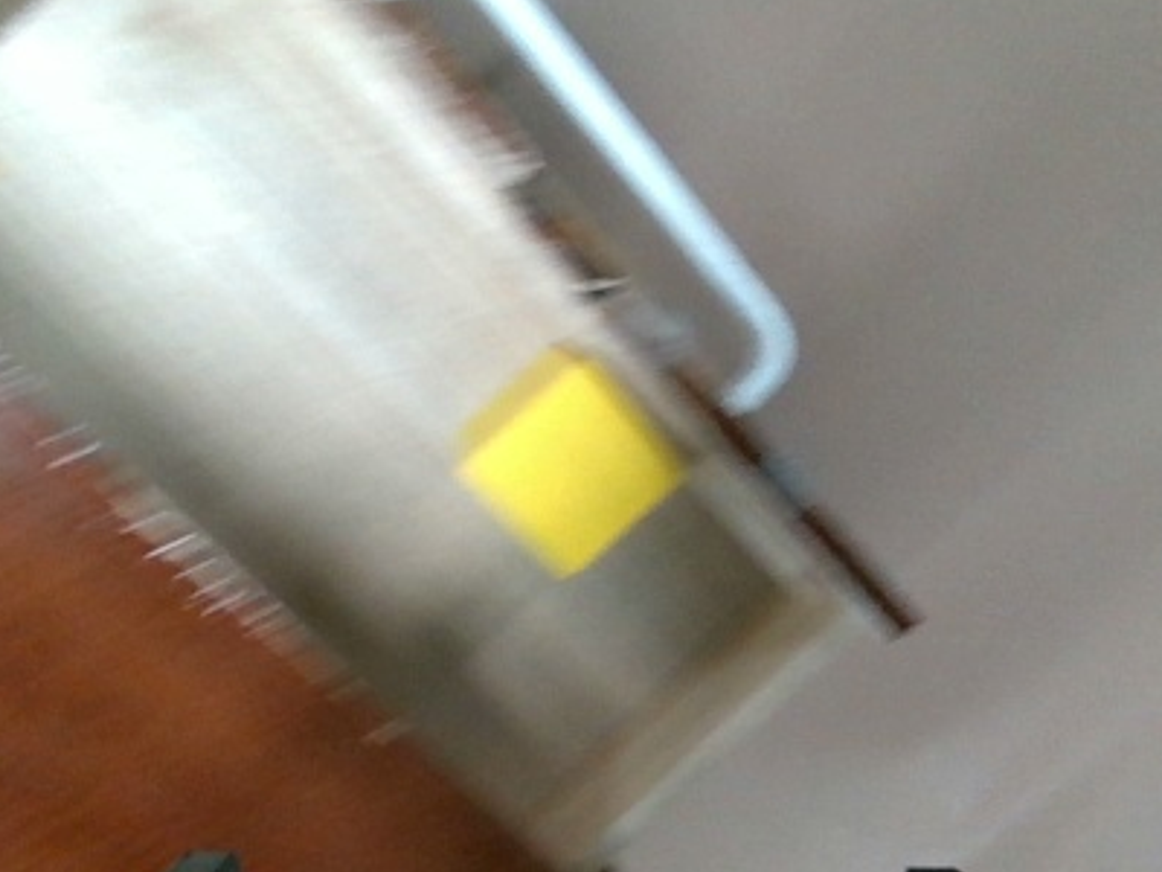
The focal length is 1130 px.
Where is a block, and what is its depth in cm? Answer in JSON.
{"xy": [567, 460], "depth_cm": 35.0}
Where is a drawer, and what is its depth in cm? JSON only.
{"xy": [207, 263], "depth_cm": 34.9}
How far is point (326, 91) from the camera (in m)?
0.342
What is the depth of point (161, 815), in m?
0.302
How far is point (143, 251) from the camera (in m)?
0.345
